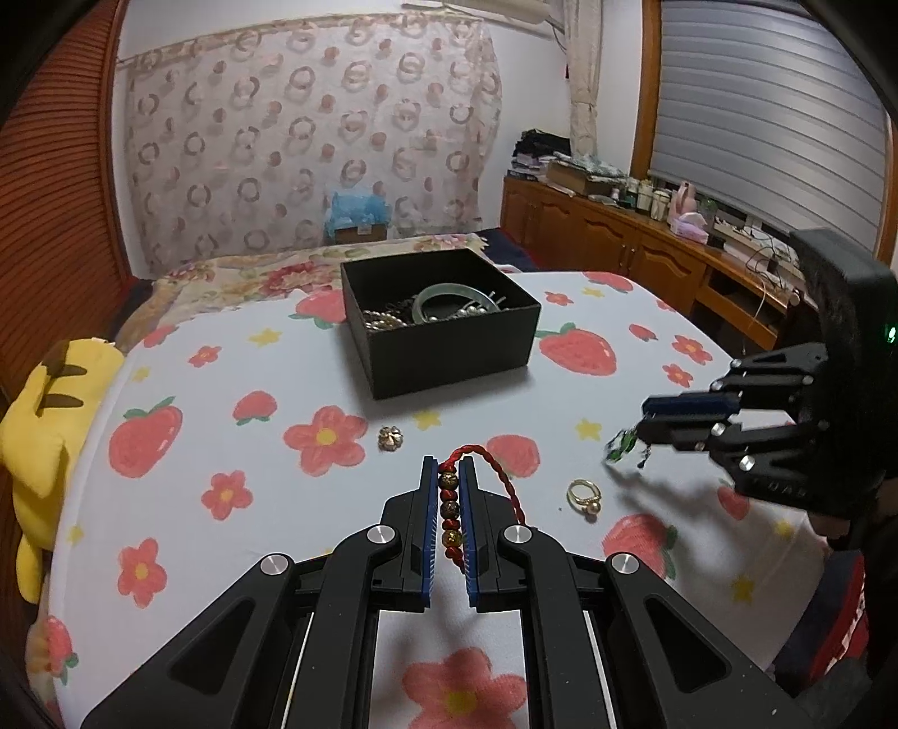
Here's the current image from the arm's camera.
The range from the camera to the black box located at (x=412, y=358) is 0.227 metres.
